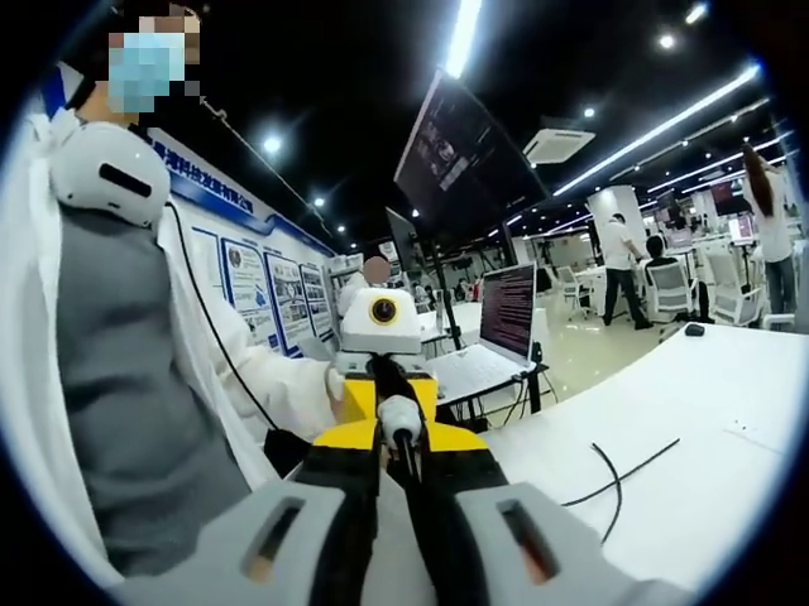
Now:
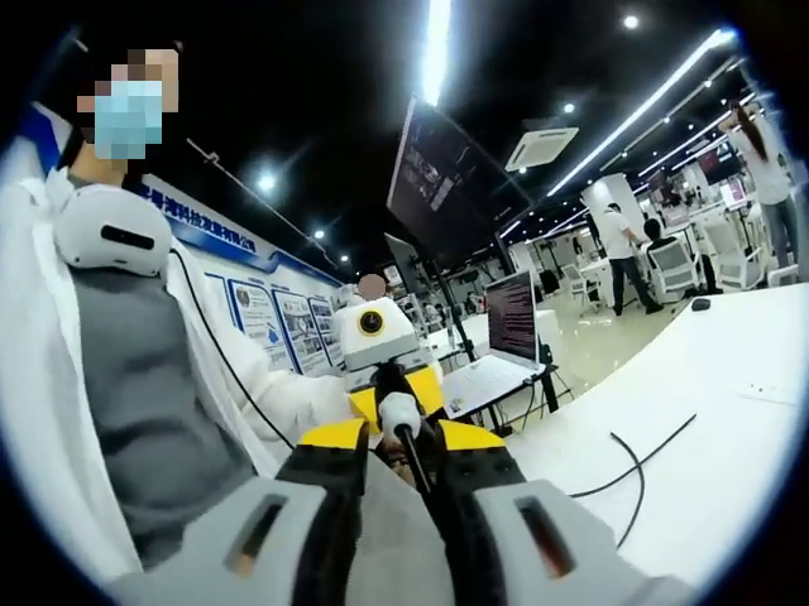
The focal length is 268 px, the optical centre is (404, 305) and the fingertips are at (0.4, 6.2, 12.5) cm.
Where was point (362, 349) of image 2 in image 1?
[365, 333]
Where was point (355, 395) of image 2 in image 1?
[351, 382]
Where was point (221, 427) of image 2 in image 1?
[196, 392]
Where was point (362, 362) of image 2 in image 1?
[358, 346]
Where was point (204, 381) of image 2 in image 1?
[183, 342]
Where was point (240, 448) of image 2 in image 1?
[214, 418]
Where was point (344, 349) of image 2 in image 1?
[344, 327]
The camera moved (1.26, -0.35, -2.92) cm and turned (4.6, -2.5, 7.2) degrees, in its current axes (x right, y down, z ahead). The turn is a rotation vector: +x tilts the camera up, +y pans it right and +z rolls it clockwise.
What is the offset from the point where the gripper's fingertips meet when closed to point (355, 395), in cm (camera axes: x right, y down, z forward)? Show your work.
Same point in image 1: (351, 382)
Lens distortion: too large to triangulate
Depth by eye ≈ 17.5 cm
Right of the camera ≈ -3.4 cm
Down from the camera ≈ 6.2 cm
From the fingertips = (right, down, depth) - fingertips = (-3.4, 6.2, 17.5) - (0.4, 6.2, 12.5) = (-3.8, 0.0, 5.0) cm
Would closing now pinch that exact spot? no
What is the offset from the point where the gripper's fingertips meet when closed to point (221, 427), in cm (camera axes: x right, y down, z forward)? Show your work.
Same point in image 1: (196, 392)
Lens distortion: too large to triangulate
Depth by eye ≈ 22.6 cm
Right of the camera ≈ -20.6 cm
Down from the camera ≈ 13.8 cm
From the fingertips = (right, down, depth) - fingertips = (-20.6, 13.8, 22.6) - (0.4, 6.2, 12.5) = (-21.0, 7.6, 10.1) cm
Would closing now pinch that exact spot? no
